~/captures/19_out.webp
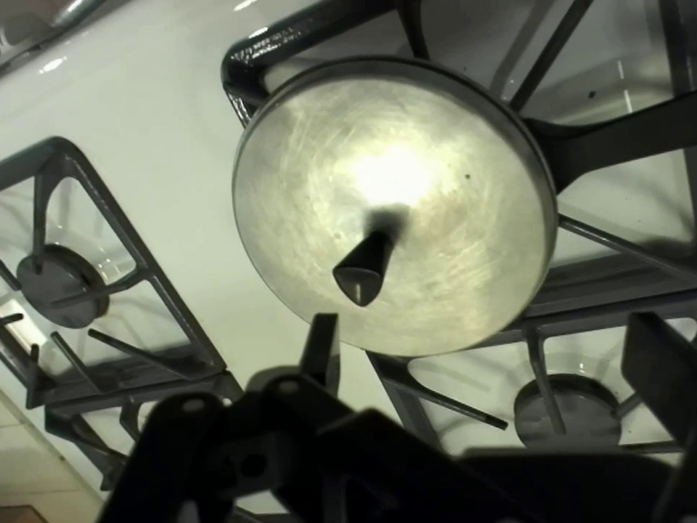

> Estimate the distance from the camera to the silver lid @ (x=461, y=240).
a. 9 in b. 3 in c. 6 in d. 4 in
a
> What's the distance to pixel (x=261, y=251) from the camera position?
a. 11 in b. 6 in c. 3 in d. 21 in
a
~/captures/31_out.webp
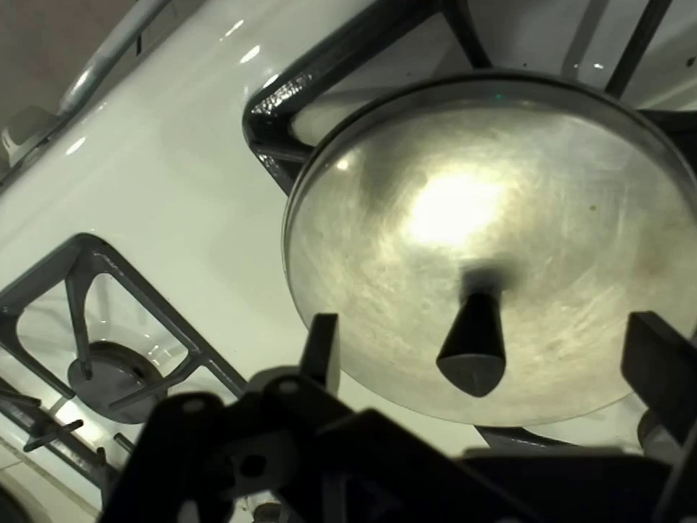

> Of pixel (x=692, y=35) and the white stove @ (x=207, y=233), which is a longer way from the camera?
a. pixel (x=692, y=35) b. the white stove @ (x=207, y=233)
b
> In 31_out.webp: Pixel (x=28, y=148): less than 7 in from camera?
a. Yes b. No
b
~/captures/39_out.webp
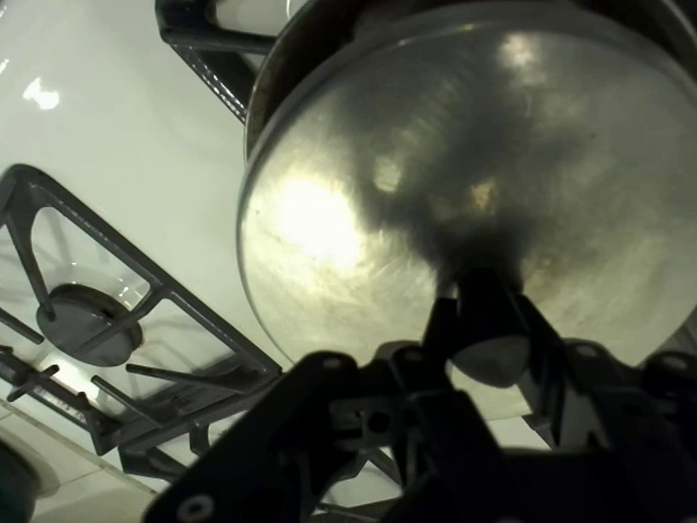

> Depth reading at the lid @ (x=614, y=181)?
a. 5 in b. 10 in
a
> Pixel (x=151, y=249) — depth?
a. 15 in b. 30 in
a
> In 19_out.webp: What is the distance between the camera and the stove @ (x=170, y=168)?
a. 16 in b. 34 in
a
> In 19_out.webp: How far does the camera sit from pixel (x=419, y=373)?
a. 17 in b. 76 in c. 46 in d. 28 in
a
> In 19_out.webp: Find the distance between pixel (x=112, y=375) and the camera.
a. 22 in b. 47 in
a
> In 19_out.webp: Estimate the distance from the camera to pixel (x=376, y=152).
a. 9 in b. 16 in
a
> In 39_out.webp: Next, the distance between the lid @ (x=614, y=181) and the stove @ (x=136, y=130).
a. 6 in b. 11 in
b
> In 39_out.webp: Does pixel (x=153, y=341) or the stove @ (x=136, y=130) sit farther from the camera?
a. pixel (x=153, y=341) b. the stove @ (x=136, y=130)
a
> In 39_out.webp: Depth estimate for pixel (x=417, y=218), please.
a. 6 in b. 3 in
a
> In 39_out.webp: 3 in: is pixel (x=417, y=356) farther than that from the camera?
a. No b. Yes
b
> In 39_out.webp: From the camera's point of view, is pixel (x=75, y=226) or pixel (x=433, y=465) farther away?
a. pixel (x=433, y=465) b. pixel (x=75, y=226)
b
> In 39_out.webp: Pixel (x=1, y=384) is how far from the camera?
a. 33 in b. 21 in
b
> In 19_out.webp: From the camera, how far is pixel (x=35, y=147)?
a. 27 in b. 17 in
b
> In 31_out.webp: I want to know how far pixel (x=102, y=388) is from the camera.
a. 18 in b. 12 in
a
